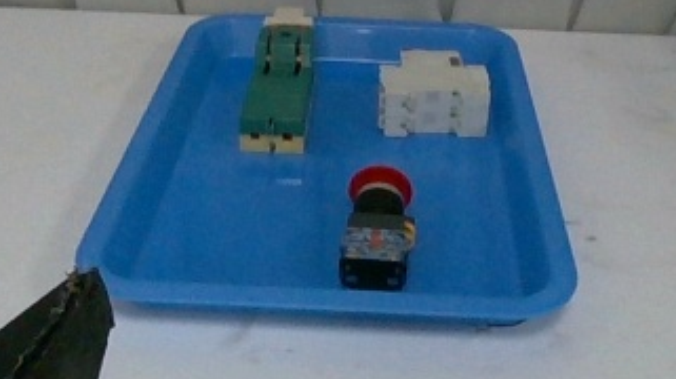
If the goal is alignment with the blue tray seen at (321, 262), is the correct sideways move for the gripper right or left?
=> left
is the button seen at (380, 230) too far away for the fingertips if they can only reach 52 cm?
=> no
Determine whether a 20 cm forward translation of the gripper leaves the fingertips short of the point level with the blue tray seen at (321, 262).
=> yes
